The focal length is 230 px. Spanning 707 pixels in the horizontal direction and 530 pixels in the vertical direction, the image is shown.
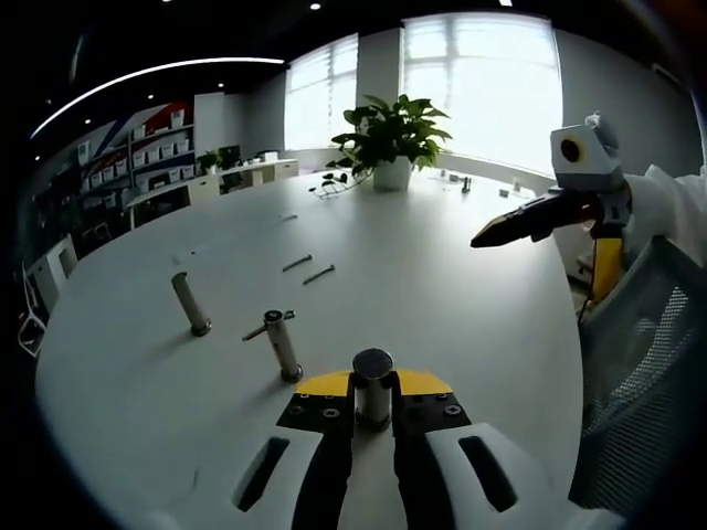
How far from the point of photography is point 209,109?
3417 mm

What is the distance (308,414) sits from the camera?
70 mm

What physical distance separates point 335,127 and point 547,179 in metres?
2.870

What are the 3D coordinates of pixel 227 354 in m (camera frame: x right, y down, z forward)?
(-0.129, 0.078, 0.177)

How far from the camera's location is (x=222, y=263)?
32.5 centimetres

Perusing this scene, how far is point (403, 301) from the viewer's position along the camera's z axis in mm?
258

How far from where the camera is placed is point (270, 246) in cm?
37.7

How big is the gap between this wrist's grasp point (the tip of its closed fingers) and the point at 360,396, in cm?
1.3

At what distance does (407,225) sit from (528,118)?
7.310 ft

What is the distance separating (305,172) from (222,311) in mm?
3959

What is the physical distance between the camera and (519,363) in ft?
0.568

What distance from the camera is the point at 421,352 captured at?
19.4 cm

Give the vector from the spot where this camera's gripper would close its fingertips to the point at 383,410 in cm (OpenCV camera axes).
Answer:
(0.6, 2.4, 0.5)

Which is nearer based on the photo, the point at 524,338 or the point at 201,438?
the point at 201,438

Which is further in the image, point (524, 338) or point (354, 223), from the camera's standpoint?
point (354, 223)

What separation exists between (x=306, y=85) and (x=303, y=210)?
3900mm

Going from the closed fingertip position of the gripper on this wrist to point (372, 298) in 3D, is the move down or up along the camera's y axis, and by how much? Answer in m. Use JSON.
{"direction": "up", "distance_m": 0.027}

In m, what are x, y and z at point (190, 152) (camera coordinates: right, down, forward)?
(-3.831, -2.538, 3.506)

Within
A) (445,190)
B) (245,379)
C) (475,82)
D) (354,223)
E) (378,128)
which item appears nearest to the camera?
(245,379)

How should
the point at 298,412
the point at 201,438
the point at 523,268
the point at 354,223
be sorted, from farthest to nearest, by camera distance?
the point at 354,223
the point at 523,268
the point at 201,438
the point at 298,412

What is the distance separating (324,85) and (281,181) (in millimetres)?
3010

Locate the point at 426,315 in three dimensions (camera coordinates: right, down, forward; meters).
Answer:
(0.062, 0.047, 0.238)

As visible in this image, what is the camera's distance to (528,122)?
4.950 feet

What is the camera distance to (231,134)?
412.4 centimetres

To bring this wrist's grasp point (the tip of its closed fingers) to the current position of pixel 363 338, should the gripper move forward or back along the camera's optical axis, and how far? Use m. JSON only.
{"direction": "forward", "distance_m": 0.094}

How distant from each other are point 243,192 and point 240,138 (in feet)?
16.910
